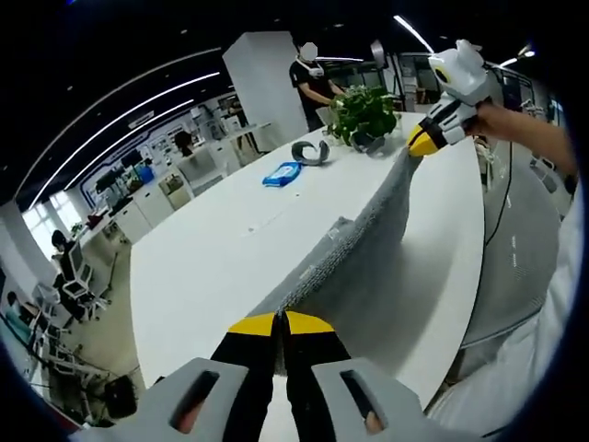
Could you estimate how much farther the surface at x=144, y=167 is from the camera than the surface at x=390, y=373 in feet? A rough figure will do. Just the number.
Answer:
8
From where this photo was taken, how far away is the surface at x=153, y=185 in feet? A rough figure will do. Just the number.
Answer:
7
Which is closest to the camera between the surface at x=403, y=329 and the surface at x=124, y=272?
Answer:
surface at x=403, y=329
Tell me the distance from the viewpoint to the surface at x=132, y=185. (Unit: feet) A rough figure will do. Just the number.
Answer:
8
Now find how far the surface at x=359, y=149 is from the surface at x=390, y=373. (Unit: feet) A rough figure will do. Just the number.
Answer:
3
